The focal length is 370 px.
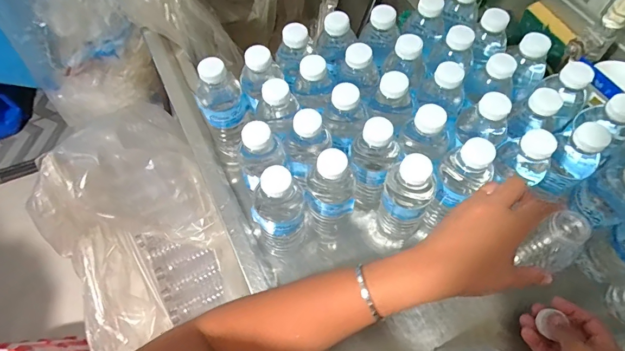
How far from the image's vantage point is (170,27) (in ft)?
2.14

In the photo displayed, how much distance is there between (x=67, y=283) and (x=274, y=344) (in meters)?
1.48

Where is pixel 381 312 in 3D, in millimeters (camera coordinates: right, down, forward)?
(59, 118, 320)

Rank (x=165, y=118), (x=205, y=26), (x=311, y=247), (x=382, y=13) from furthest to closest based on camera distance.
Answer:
(x=165, y=118)
(x=205, y=26)
(x=311, y=247)
(x=382, y=13)

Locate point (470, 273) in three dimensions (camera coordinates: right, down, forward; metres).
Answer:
(0.134, 0.084, 0.317)

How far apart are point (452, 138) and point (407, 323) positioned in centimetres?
23.6

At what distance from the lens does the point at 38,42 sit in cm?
110.0

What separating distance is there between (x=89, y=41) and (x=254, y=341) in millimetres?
1158

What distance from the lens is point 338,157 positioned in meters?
0.38

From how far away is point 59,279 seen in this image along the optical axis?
4.725ft

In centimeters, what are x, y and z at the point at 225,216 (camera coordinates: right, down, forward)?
(-12.4, 5.9, 53.2)

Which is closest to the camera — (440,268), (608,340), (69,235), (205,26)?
(440,268)

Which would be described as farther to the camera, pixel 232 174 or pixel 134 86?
pixel 134 86

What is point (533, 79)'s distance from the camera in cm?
45.4

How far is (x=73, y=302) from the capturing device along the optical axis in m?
1.41

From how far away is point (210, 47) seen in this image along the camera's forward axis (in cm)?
69.1

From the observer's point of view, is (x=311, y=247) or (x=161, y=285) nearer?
(x=311, y=247)

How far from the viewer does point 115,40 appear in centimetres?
113.4

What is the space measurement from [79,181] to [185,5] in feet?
1.21

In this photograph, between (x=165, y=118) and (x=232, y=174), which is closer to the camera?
(x=232, y=174)

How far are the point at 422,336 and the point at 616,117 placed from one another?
12.82 inches

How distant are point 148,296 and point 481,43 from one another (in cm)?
86.4

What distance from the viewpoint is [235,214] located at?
532 mm
